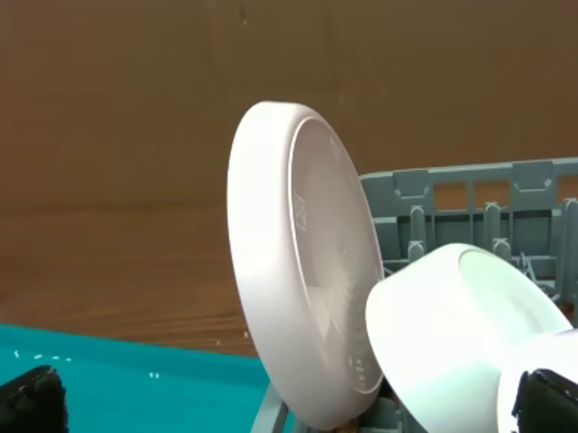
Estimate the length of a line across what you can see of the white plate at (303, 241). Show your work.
Actual size ≈ 16.2 cm
Edge pixels: (275, 103), (339, 424)
Apparent size = √((339 - 275)² + (424 - 103)²) = 327 px
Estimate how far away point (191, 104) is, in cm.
65.0
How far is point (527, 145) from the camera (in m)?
0.559
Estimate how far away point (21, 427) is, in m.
0.080
